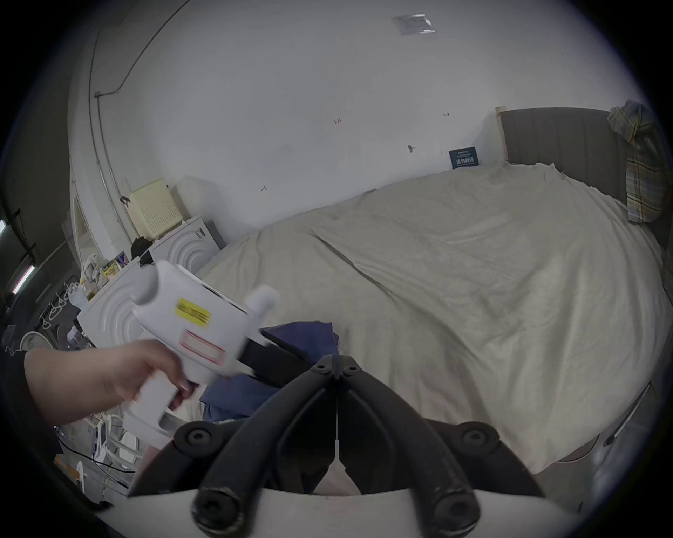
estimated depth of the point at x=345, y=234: 62 centimeters
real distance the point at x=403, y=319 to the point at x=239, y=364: 23 centimeters
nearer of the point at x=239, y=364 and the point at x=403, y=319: the point at x=239, y=364
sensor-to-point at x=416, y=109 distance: 80 centimeters
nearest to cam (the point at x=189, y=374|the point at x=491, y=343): the point at x=189, y=374
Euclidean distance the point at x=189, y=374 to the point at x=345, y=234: 55 centimeters
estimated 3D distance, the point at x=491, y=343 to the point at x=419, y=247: 27 centimeters
